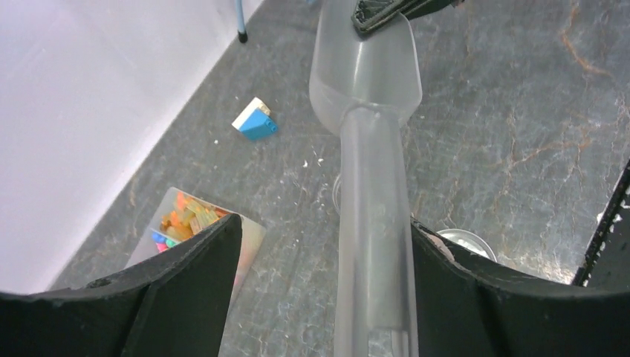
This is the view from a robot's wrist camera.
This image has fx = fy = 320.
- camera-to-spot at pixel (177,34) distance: 643 mm
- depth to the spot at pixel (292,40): 627 mm
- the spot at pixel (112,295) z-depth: 61 mm
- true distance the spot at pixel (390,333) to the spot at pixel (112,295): 84 mm
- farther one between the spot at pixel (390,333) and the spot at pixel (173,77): the spot at pixel (173,77)
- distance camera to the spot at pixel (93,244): 616 mm
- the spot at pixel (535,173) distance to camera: 364 mm
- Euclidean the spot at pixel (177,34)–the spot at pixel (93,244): 445 mm
